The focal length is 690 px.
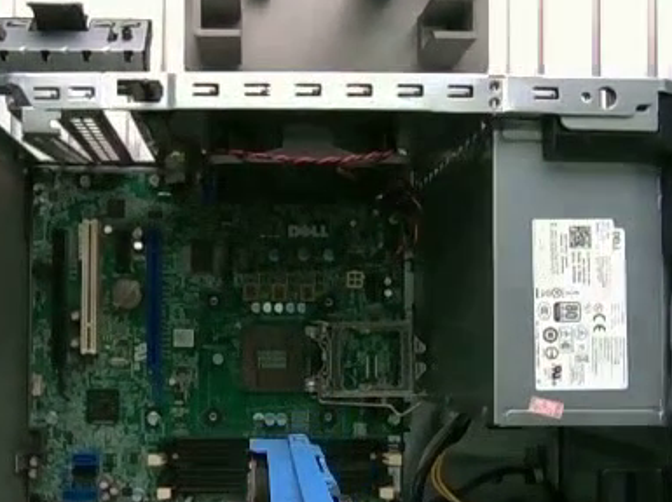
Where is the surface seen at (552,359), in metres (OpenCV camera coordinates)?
(0.097, 0.050, 0.320)

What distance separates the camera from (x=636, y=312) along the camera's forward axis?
32.7 cm

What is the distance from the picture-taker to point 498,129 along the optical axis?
33.0 cm

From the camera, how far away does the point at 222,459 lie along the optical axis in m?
0.426

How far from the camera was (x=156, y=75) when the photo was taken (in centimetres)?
29.9

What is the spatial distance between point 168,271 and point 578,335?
24.9 cm

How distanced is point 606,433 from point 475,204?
16.7cm

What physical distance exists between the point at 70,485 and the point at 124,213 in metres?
0.179

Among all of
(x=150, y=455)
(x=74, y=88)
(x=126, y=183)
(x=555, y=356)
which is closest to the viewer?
(x=74, y=88)

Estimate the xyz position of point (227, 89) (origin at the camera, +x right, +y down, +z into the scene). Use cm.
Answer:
(-4.7, -6.9, 30.1)

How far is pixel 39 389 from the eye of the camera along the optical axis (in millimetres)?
416

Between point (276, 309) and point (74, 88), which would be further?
point (276, 309)

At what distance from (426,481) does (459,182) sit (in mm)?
203

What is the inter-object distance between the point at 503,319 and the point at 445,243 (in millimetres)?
88

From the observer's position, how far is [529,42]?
513 millimetres

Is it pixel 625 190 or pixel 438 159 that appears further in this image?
pixel 438 159

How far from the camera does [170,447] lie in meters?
0.424

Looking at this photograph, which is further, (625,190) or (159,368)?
(159,368)

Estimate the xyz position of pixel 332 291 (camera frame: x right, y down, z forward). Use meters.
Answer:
(-0.003, 0.027, 0.451)

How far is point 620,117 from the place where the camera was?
323 mm

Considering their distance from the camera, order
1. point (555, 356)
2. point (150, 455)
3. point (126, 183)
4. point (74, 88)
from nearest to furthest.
1. point (74, 88)
2. point (555, 356)
3. point (150, 455)
4. point (126, 183)

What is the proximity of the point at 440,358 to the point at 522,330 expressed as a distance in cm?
8.5

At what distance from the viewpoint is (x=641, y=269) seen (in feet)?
1.082
